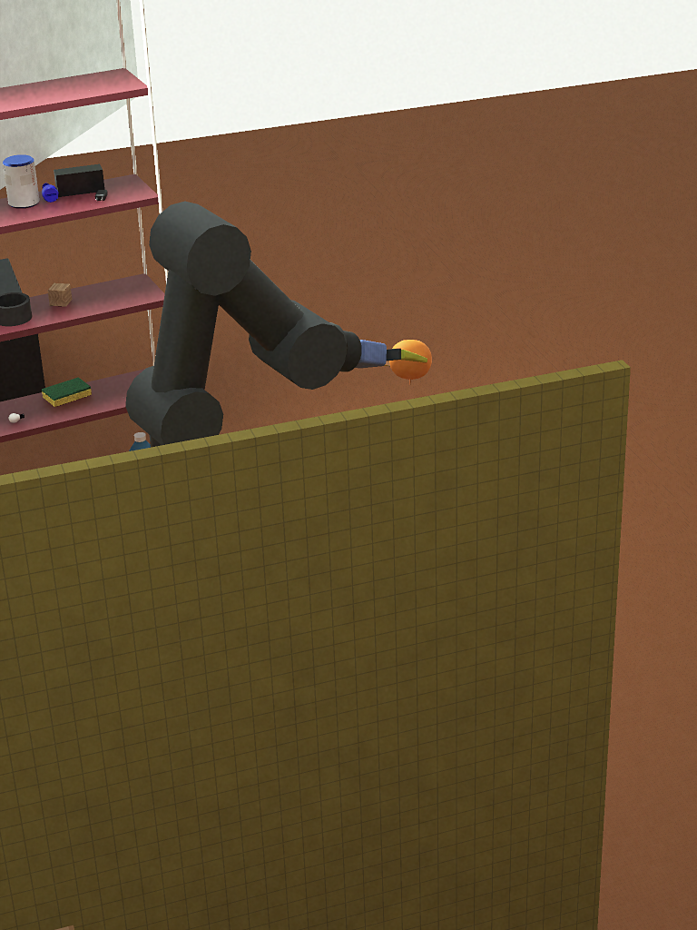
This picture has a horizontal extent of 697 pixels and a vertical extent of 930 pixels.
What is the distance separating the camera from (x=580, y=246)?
5745 millimetres

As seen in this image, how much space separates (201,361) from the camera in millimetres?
2493

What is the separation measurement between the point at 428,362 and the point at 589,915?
0.952m

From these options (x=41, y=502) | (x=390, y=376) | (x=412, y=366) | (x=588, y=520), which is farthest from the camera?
(x=390, y=376)

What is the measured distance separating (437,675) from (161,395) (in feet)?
2.450

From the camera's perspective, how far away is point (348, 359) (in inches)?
103.45

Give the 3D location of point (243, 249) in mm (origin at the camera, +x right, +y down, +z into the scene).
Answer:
(-153, -315, 2430)

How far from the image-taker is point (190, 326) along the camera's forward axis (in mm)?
2459

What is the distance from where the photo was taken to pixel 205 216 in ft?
7.946

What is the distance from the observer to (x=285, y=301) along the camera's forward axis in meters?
2.518

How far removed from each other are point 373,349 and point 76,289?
5.622 ft

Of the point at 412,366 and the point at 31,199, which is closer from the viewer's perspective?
the point at 412,366

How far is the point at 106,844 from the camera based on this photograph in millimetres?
1924

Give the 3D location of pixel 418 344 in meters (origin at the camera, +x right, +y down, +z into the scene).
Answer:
(0.117, -0.199, 2.759)

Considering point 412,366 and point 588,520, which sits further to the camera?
point 412,366

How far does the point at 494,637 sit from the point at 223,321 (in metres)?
3.453

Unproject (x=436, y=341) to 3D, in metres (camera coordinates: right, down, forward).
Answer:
(0.273, -0.379, 5.130)

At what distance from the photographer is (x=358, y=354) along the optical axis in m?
2.640

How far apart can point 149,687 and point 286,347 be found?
0.809 meters

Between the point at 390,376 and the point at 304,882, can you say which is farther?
the point at 390,376

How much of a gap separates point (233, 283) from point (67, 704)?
2.734ft

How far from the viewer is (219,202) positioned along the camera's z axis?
6.224m

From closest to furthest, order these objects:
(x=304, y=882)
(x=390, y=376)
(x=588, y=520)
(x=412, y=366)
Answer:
(x=588, y=520)
(x=304, y=882)
(x=412, y=366)
(x=390, y=376)
